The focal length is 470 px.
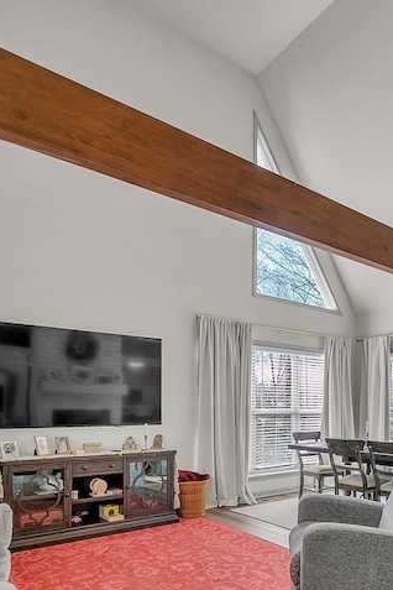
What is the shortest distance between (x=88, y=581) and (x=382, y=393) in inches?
194

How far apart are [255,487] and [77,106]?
4774 millimetres

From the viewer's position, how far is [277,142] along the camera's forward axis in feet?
20.8

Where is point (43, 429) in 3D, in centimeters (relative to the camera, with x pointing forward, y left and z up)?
(409, 135, -123)

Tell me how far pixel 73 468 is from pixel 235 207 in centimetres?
267

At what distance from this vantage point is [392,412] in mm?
6310

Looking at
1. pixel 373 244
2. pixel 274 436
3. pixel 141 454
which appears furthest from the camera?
pixel 274 436

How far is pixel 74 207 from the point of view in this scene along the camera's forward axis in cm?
472

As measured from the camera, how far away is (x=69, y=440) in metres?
4.20

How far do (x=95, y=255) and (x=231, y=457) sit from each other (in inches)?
101

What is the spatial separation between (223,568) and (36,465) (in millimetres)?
1717

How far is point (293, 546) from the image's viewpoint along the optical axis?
6.95 ft

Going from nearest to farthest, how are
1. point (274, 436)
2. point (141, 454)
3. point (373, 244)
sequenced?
point (373, 244) < point (141, 454) < point (274, 436)

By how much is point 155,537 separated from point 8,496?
1.24 metres

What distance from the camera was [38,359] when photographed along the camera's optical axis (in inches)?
165

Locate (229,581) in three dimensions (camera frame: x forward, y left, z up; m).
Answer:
(2.72, -0.21, -1.88)

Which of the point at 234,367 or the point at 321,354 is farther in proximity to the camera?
the point at 321,354

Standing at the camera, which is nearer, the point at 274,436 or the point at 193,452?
the point at 193,452

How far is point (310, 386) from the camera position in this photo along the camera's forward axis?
633cm

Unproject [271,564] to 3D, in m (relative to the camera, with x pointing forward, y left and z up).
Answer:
(3.03, -0.54, -1.96)

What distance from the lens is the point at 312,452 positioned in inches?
189

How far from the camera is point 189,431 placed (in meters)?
4.95

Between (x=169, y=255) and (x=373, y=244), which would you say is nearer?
(x=373, y=244)
